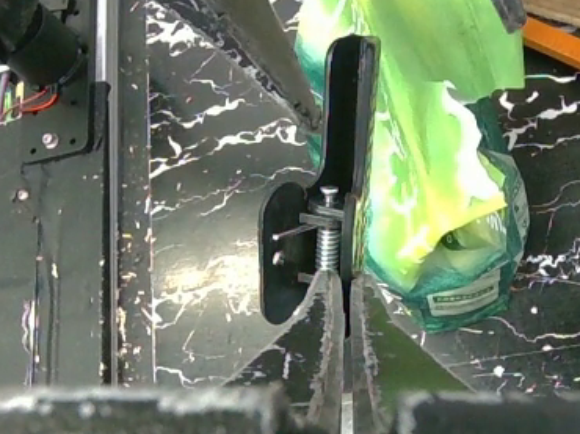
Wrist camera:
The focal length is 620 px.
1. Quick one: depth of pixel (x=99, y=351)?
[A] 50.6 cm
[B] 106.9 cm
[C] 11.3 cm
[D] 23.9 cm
A
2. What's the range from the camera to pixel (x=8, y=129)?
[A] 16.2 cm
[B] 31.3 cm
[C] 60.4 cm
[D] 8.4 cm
C
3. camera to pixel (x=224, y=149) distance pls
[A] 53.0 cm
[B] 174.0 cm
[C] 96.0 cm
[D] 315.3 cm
A
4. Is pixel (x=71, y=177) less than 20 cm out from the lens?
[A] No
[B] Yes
A
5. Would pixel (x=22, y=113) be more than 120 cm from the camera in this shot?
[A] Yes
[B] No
B
